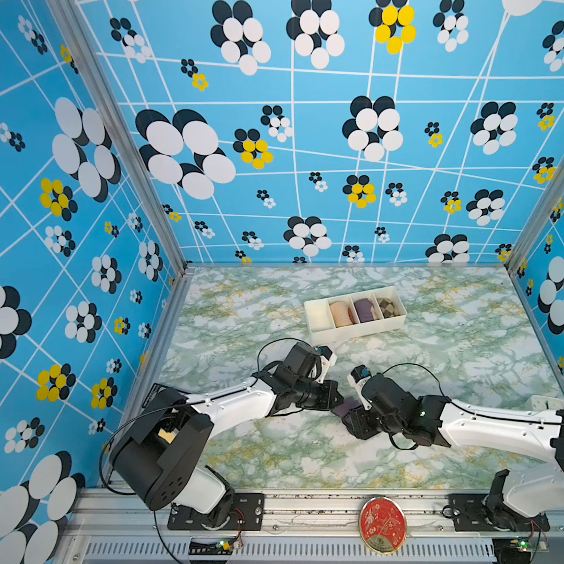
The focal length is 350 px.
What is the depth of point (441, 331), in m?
1.052
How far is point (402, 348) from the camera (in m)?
1.019
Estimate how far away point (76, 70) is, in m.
0.751
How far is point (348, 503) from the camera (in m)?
0.788
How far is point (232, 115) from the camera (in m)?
0.879
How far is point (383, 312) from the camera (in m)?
1.032
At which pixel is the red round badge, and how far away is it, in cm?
(383, 522), 70.7 cm
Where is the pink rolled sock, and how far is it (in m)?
(343, 316), 1.017 m
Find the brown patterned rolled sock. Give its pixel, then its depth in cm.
(388, 309), 103.9 cm
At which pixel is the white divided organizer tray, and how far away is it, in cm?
(333, 317), 100.4 cm
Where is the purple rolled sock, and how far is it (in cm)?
(363, 307), 104.8 cm
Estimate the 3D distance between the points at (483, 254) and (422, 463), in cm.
75.5
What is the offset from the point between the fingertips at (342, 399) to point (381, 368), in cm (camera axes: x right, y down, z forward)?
11.6, -5.5, 11.2
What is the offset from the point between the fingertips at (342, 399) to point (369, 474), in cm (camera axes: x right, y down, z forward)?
5.8, 15.6, -5.8
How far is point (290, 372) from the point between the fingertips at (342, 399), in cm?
22.0
